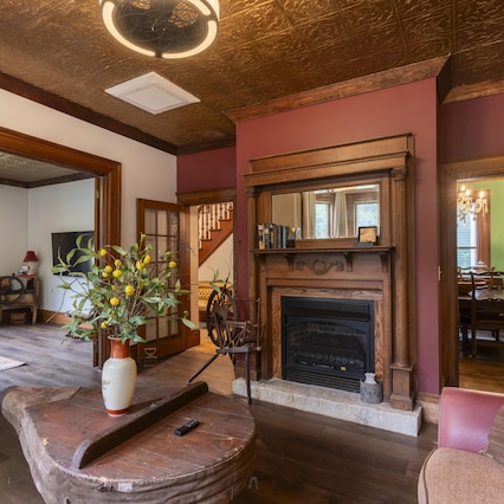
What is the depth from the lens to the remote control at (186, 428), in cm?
151.4
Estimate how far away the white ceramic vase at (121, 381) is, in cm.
163.5
